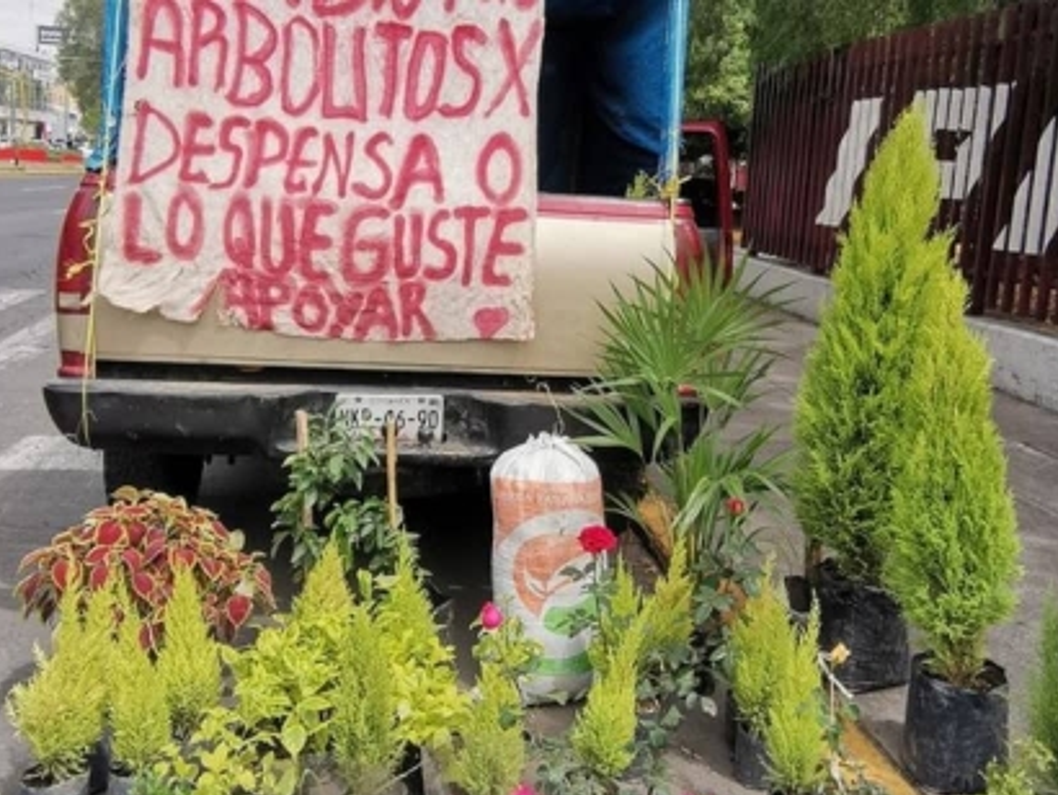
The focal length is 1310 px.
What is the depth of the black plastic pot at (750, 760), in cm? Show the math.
Edge pixels: (746, 725), (749, 788)
Real span ≈ 17.6 cm
Span in the image = √((749 − 746)² + (788 − 725)²) = 63 px
Depth = focal length × real span ÷ span in the image = 1310 × 17.6 ÷ 63 = 366.0 cm
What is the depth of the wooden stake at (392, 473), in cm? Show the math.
Edge pixels: (389, 421), (395, 527)
Real span ≈ 33.7 cm
Span in the image = √((395 − 389)² + (527 − 421)²) = 106 px
Depth = focal length × real span ÷ span in the image = 1310 × 33.7 ÷ 106 = 416.5 cm
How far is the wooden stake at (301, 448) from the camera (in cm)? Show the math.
Edge pixels: (301, 408), (306, 528)
Real span ≈ 39.4 cm
Span in the image = √((306 − 301)² + (528 − 408)²) = 120 px
Depth = focal length × real span ÷ span in the image = 1310 × 39.4 ÷ 120 = 430.1 cm
